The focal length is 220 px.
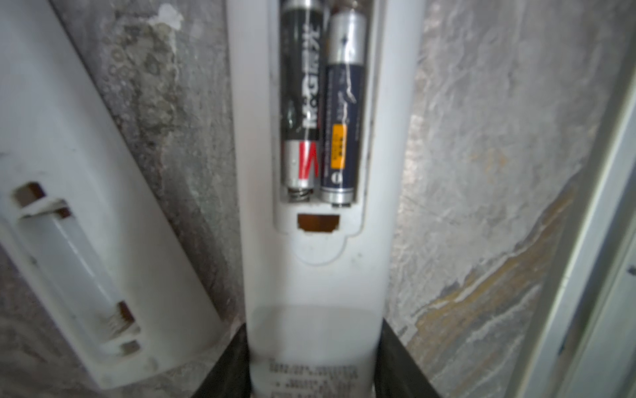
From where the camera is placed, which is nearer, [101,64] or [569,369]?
[101,64]

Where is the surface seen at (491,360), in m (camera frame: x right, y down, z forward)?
(0.079, 0.063, 0.097)

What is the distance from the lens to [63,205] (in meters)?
0.07

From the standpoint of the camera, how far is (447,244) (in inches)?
3.37

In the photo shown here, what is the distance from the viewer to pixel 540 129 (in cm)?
7.4

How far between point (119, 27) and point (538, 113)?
0.14 m

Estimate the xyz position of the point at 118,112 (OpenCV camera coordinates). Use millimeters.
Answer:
(-69, -31, 79)

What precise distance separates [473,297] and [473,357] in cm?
2.8

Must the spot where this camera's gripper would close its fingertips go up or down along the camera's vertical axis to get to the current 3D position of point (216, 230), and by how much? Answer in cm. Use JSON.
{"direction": "up", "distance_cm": 4.2}

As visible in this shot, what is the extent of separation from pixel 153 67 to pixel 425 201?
10.4cm

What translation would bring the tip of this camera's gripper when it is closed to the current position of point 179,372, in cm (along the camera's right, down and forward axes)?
(-6.3, 2.5, 1.4)

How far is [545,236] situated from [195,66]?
13.7 cm

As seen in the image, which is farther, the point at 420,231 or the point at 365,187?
the point at 420,231

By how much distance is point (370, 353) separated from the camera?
74 millimetres

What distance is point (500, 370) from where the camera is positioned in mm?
98

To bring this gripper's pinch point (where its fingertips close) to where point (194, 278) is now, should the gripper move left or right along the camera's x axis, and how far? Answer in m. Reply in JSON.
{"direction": "left", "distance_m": 0.048}

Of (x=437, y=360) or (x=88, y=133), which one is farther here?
(x=437, y=360)

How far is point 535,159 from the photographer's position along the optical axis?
0.08 metres

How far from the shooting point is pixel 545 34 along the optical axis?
68 mm

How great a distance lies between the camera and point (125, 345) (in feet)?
0.26

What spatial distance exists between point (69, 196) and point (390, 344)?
0.366 ft

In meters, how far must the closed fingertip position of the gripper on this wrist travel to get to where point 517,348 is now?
0.09

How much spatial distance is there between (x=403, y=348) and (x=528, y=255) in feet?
0.20

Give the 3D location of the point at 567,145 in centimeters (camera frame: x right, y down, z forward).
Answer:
(8.6, -1.9, 7.5)

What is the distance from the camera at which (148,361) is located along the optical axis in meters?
0.08
